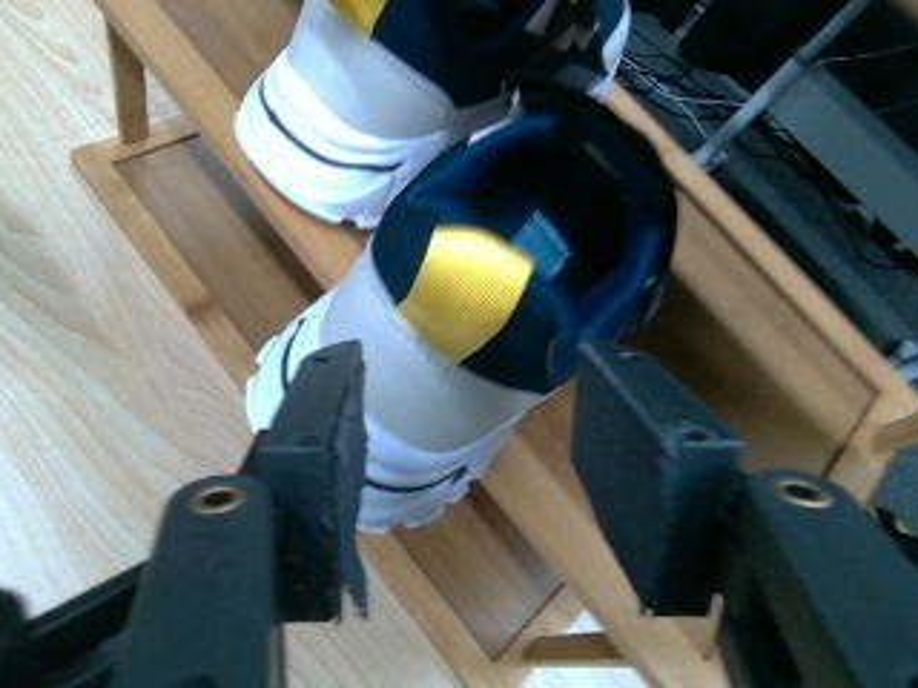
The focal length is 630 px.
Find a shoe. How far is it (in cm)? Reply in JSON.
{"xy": [509, 268], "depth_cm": 16.9}
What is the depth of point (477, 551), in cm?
40.6
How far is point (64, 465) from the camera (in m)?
0.358
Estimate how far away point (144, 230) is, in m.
0.432
